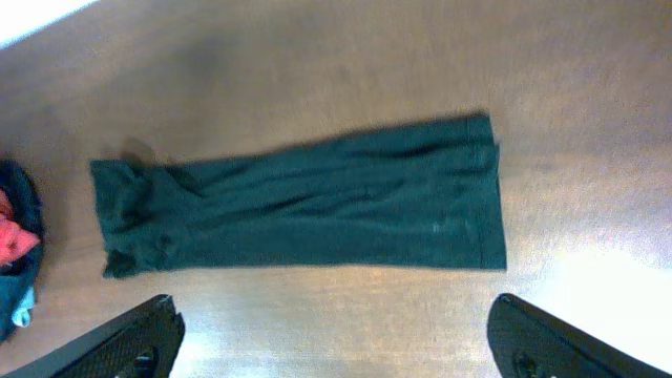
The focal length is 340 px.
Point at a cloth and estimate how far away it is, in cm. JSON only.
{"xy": [22, 311], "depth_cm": 58.0}
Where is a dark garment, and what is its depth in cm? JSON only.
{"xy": [381, 197], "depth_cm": 38.5}
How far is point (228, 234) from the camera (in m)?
0.451
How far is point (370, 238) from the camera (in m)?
0.393
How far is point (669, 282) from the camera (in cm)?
30.5
